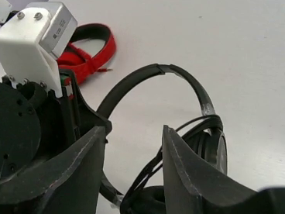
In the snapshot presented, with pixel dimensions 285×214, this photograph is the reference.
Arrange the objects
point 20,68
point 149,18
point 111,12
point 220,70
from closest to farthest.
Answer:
1. point 20,68
2. point 220,70
3. point 149,18
4. point 111,12

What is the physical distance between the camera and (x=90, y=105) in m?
0.602

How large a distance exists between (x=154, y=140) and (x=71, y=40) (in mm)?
356

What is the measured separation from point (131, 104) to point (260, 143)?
236 mm

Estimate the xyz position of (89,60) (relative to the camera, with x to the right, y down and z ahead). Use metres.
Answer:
(-0.105, -0.093, 0.600)

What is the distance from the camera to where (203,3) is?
0.672 meters

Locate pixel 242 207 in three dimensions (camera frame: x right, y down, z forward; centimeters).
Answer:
(1.3, 1.3, 4.0)

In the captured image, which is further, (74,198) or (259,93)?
(259,93)

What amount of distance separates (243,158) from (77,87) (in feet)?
0.908

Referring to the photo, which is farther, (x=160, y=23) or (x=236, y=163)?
(x=160, y=23)

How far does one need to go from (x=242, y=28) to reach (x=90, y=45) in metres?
0.342

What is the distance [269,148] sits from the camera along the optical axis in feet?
1.424

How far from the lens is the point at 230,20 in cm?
61.3

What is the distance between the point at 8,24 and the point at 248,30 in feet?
1.551

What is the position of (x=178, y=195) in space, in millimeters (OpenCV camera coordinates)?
(10, 25, 84)

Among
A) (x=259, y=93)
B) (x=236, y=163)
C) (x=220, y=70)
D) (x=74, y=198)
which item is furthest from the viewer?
(x=220, y=70)

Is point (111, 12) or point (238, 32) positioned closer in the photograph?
point (238, 32)

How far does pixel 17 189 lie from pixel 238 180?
393 millimetres

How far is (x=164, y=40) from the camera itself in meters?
0.641

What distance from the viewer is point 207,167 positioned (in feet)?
0.313

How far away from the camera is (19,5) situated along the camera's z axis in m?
0.872

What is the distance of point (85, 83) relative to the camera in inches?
25.35

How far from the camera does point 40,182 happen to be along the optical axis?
0.082 metres
